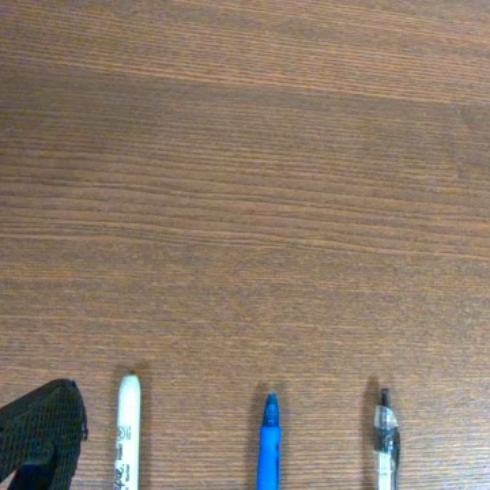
Determine, in the wrist camera frame, whether the TCP must shift up or down to point straight at the blue pen. Answer in JSON.
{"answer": "down"}
what sideways move puts the gripper in line with the marker at pixel (129, 388)? Use inches. A rough figure will do. Answer in JSON. Count right as positive.
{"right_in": -4}
Advance the TCP 7.8 inches along its approach direction: would it remain short of the blue pen? Answer in JSON.
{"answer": false}
How far forward, along the gripper's axis, is the marker at pixel (129, 388) from the tips of the jaws? Use inches. A rough figure will do. Answer in JSON.
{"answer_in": 4}
Which way is the blue pen, left or right of the gripper jaws? Answer in JSON.
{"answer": "left"}
